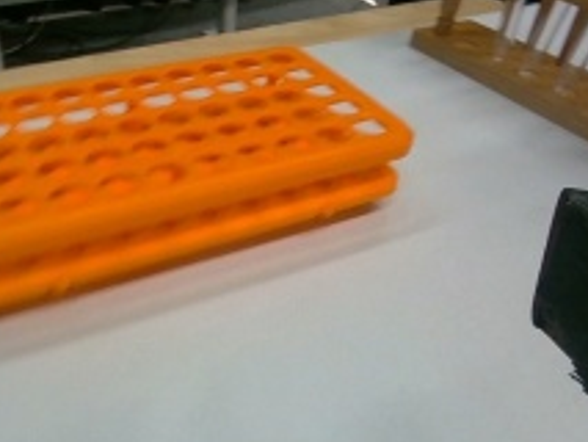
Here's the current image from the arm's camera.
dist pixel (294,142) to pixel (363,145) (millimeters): 34
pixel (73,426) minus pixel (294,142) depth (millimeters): -89
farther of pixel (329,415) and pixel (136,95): pixel (136,95)
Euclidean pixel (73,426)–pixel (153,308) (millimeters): 65
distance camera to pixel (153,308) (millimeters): 266
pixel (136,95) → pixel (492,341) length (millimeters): 212
